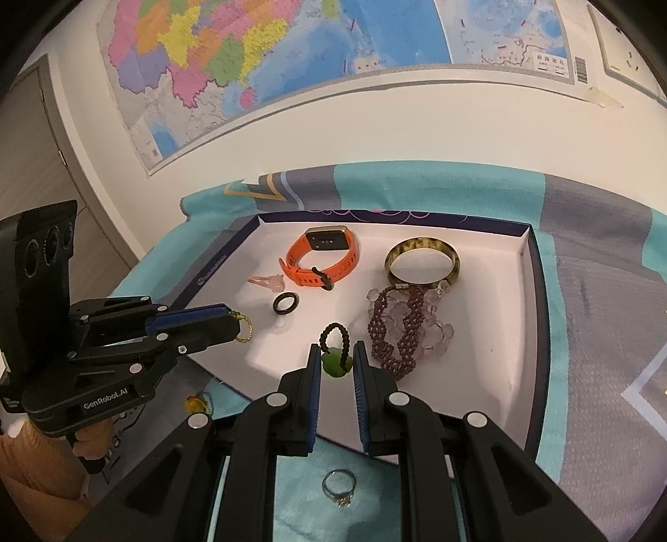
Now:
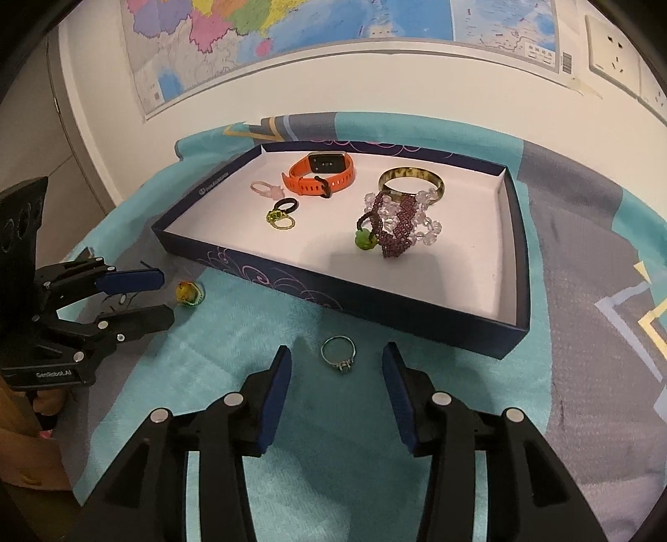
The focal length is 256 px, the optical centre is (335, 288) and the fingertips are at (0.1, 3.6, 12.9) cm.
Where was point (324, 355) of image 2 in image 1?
[326, 489]
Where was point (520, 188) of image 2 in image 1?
[545, 244]
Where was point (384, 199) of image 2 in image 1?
[389, 296]
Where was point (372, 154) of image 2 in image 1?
[376, 223]
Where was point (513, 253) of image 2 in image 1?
[535, 348]
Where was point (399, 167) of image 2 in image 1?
[408, 239]
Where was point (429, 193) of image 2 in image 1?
[440, 289]
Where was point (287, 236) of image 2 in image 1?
[288, 347]
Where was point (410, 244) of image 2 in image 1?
[416, 364]
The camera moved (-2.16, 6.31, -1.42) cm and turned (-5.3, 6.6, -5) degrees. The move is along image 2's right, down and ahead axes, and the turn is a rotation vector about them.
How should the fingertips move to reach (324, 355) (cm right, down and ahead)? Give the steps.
Same point in image 1: (326, 489)
Lens distortion: too large to triangulate
Depth by eye ≈ 13.1 cm
Right of the camera = (x − centre x) × depth ÷ focal length = (324 − 335) × 13.1 ÷ 256 = -0.6 cm
Down from the camera = (y − centre y) × depth ÷ focal length = (355 − 288) × 13.1 ÷ 256 = 3.4 cm
Offset = (right, down, depth) − fingertips = (-0.6, 3.4, 13.1) − (0.1, 3.6, 12.9) = (-0.7, -0.2, 0.2) cm
Would the fingertips close on that exact spot? yes
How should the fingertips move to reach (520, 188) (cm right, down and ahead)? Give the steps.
Same point in image 1: (545, 244)
Lens distortion: too large to triangulate
Depth by eye ≈ 20.1 cm
Right of the camera ≈ 19.4 cm
Down from the camera ≈ -10.5 cm
Offset = (right, down, depth) − fingertips = (19.4, -10.5, 20.1) − (0.1, 3.6, 12.9) = (19.3, -14.1, 7.2) cm
Would the fingertips close on that exact spot? no
